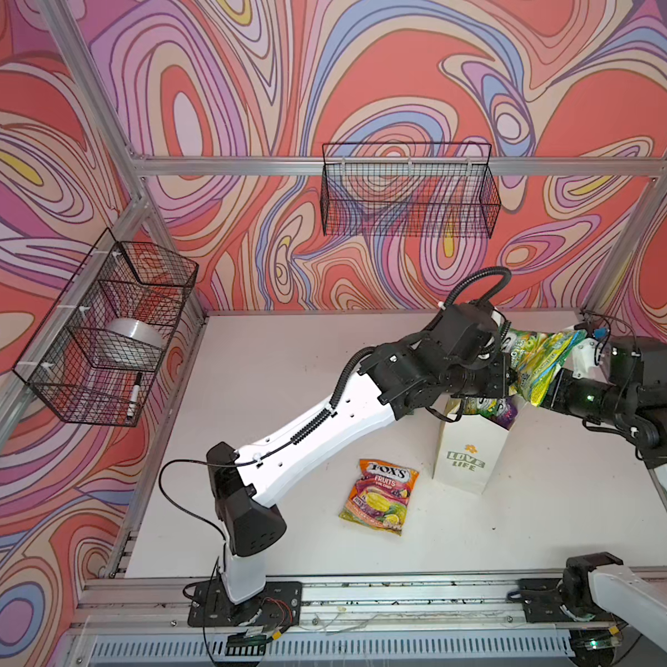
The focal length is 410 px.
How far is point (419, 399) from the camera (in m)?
0.483
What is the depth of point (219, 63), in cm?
79.4
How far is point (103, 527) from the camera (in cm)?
82.0
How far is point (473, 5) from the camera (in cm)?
74.7
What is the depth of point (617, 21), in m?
0.752
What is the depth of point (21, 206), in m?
0.648
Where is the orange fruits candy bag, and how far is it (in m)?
(379, 493), 0.847 m
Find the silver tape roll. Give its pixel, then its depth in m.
(138, 329), 0.751 m
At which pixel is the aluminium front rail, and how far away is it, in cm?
(101, 605), 75.6 cm
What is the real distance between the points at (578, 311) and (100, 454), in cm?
133.2
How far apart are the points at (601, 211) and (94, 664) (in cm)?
143.0
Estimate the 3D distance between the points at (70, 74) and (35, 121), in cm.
15.4
